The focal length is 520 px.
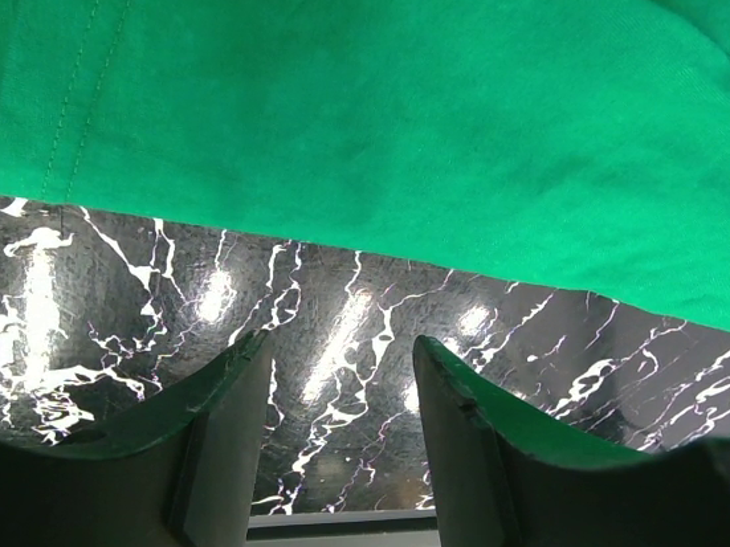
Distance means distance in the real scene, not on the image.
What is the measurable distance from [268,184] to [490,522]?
117 mm

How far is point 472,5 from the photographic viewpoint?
0.131 metres

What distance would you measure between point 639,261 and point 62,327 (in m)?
0.244

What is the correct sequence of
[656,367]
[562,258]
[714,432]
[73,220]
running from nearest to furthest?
[73,220], [562,258], [656,367], [714,432]

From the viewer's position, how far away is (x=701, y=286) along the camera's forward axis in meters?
0.248

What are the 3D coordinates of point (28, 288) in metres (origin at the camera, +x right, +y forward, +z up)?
(-0.124, 0.185, -0.005)

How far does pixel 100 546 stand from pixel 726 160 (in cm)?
22.8

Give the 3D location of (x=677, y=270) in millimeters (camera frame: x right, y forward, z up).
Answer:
(142, 237, 1)

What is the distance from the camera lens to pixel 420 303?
0.793 ft

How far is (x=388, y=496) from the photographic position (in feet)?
1.279

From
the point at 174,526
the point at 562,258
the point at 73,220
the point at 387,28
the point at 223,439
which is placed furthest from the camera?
the point at 562,258

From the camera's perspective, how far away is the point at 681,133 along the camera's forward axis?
0.182m

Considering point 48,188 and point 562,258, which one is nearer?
point 48,188

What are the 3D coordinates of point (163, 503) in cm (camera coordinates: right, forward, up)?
(-2.5, 6.2, -2.8)

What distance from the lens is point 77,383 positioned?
0.226 m

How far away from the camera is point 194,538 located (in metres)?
0.075

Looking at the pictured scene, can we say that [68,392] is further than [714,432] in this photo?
No

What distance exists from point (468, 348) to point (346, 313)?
78 millimetres

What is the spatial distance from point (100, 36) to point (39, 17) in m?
0.012

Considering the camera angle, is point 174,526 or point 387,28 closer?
point 174,526

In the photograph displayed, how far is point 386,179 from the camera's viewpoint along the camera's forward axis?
6.56 inches

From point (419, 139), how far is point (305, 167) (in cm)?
3.6

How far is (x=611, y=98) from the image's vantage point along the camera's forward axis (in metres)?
0.164
